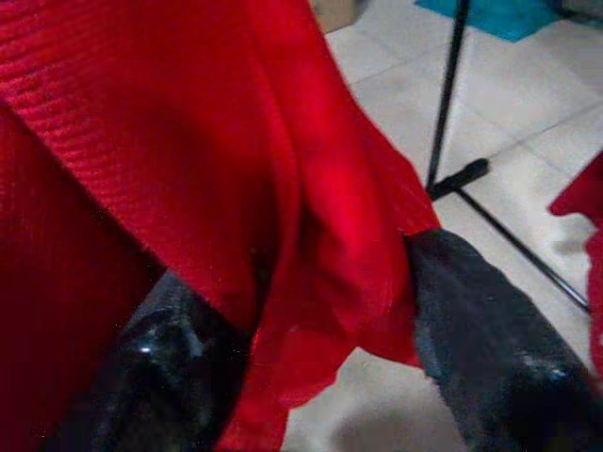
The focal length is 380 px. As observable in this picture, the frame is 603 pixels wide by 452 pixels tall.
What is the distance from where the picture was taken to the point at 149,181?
5.4cm

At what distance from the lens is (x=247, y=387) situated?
0.237 ft

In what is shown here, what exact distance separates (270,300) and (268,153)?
28 mm

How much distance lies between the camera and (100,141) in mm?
53

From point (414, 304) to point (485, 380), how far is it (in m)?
0.022

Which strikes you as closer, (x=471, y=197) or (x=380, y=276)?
(x=380, y=276)

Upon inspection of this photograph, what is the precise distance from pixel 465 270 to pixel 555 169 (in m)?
1.032

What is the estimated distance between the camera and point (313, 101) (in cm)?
6.7

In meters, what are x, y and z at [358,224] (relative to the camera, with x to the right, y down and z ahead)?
(0.011, 0.001, 0.073)

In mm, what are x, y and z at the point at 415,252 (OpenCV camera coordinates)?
(24, 7, 80)

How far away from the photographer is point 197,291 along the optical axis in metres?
0.062

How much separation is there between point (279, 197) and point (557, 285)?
88.4 centimetres

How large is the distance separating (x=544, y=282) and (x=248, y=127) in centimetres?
88.5

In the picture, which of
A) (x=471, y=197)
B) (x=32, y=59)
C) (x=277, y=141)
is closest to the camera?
(x=32, y=59)

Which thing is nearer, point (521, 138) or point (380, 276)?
point (380, 276)

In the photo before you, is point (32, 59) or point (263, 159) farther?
point (263, 159)

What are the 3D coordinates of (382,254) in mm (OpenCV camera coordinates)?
(16, 7, 75)

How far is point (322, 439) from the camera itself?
702mm

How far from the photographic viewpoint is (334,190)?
0.071 meters

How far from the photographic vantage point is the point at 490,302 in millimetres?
61

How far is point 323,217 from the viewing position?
0.244ft

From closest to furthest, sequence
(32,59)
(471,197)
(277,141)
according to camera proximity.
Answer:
(32,59), (277,141), (471,197)
